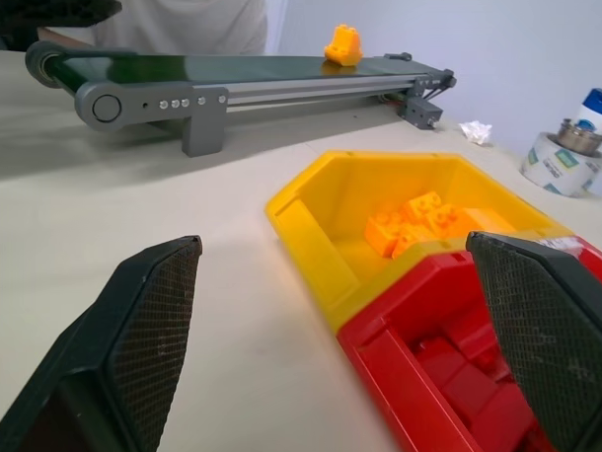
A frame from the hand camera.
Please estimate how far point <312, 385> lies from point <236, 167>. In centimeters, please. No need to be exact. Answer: That's roughly 24 centimeters.
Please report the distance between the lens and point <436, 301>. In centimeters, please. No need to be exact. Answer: Somewhere near 20 centimeters.
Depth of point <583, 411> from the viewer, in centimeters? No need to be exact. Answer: Point <583, 411> sits about 6 centimeters away.
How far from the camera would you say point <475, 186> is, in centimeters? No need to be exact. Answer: That's 33 centimeters.
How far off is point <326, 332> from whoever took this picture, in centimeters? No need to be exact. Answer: That's 24 centimeters.
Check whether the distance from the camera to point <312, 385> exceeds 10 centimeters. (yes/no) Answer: Yes.
